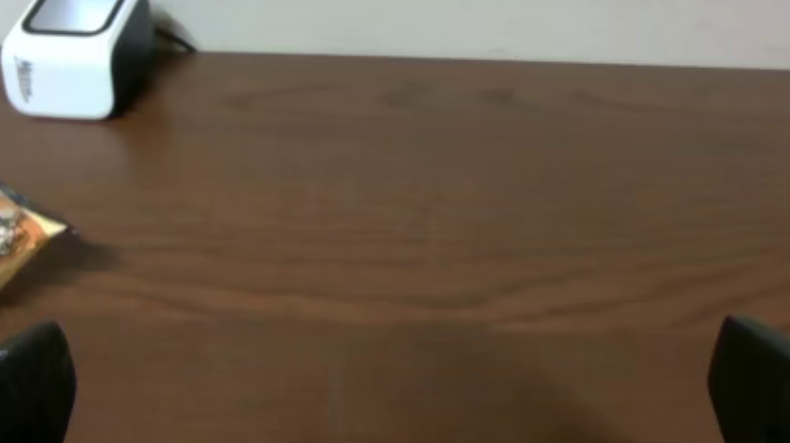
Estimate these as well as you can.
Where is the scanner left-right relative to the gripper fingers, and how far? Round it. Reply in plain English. Roughly 0.23 meters left.
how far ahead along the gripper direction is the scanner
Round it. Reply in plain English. Roughly 0.38 meters.
